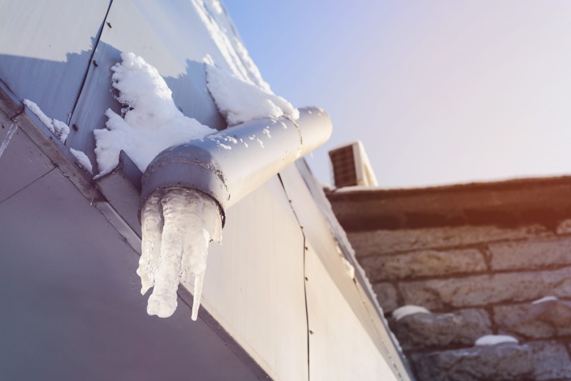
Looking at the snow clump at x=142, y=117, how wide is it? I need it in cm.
16.7 cm.
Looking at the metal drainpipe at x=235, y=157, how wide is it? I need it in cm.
9.7 cm.
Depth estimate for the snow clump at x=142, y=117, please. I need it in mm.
1204 mm.
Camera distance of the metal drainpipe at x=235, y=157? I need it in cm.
114.1 cm.
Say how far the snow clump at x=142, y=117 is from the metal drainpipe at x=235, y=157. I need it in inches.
6.7 in.
